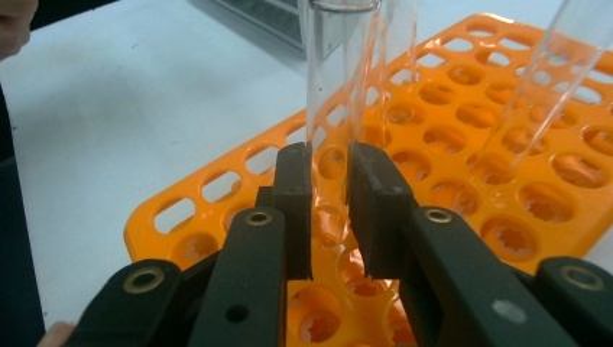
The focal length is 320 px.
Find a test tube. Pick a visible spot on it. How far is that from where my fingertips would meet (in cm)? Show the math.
Where the fingertips would meet: pixel (330, 191), depth ≈ 11.2 cm
Test tube: pixel (577, 38), depth ≈ 8.1 cm
Forward = object depth − fingertip depth = 8.1 − 11.2 = -3.1 cm
Right of the fingertips ≈ 6.2 cm
Down from the fingertips ≈ -4.2 cm
Straight-line distance = √(forward² + right² + down²) = √((-3.1)² + 6.2² + (-4.2)²) = 8.1 cm
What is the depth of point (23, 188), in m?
0.221
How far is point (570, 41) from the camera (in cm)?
8.3
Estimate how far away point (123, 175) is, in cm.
21.8
